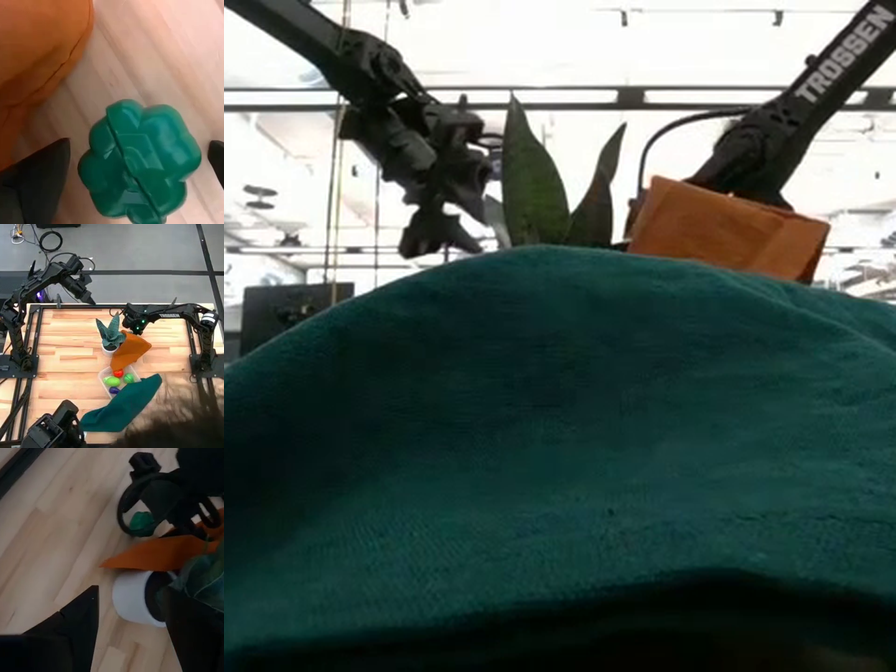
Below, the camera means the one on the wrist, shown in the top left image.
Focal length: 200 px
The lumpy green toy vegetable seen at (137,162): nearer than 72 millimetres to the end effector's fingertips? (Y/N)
Y
